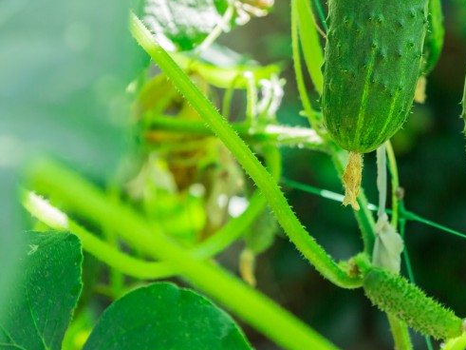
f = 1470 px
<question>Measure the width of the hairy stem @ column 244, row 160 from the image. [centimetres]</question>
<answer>Just about 0.6 centimetres.</answer>
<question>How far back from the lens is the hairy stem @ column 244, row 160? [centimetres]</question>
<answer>About 49.2 centimetres from the camera.</answer>
